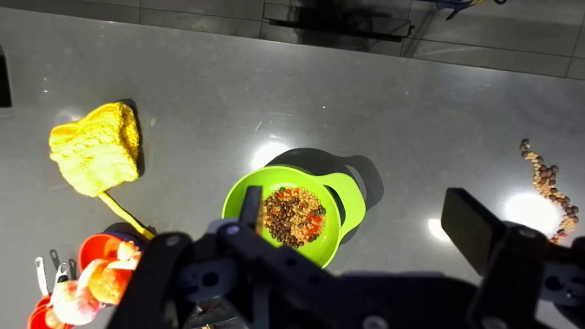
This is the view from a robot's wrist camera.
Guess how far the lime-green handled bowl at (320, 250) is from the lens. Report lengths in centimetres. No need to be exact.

Approx. 56 cm.

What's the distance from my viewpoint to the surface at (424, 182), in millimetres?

Approx. 549 mm.

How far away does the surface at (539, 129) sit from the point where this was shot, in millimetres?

Approx. 504 mm.

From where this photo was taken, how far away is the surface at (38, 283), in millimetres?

Approx. 748 mm.

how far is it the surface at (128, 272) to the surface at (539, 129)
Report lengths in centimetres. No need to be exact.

Approx. 71 cm.

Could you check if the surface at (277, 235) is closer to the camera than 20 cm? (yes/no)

No.

